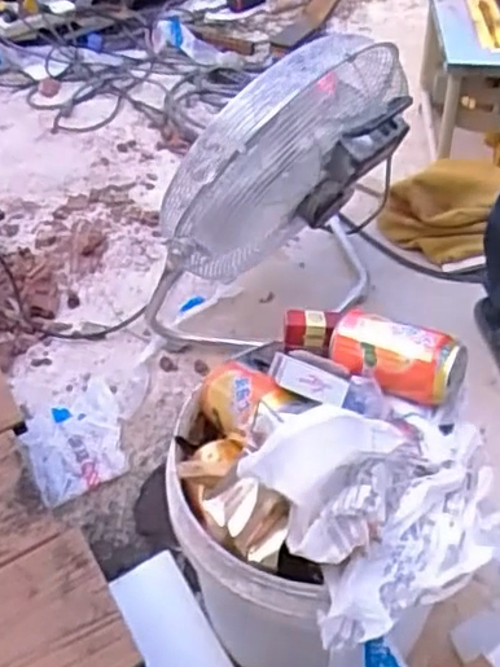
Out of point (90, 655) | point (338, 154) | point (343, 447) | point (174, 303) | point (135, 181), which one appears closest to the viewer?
point (343, 447)

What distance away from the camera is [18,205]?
1279mm

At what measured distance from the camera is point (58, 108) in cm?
147.7

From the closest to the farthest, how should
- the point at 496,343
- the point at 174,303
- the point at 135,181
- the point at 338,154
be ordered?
1. the point at 338,154
2. the point at 496,343
3. the point at 174,303
4. the point at 135,181

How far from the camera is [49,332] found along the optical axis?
3.485 ft

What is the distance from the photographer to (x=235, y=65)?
159.9 centimetres

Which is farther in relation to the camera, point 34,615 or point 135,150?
point 135,150

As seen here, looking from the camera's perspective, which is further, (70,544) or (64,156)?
(64,156)

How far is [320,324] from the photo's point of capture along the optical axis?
719mm

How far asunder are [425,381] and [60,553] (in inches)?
13.93

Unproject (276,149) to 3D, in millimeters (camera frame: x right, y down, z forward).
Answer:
(31, -214, 854)

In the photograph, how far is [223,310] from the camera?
1.111 metres

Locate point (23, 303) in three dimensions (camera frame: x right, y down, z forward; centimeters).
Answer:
(-32.1, -4.5, 108.7)

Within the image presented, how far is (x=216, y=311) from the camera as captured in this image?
1.107 metres

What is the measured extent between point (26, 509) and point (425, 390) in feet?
1.258

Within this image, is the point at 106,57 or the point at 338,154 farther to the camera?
the point at 106,57

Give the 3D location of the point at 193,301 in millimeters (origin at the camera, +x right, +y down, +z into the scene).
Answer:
(-81, -49, 1099)

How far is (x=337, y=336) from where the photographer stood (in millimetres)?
712

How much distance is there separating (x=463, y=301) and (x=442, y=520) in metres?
0.595

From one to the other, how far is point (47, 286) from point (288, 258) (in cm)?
36.5

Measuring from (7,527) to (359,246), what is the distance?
70.0 centimetres

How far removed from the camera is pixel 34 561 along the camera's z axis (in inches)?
27.42

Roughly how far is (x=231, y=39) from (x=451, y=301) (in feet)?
2.903
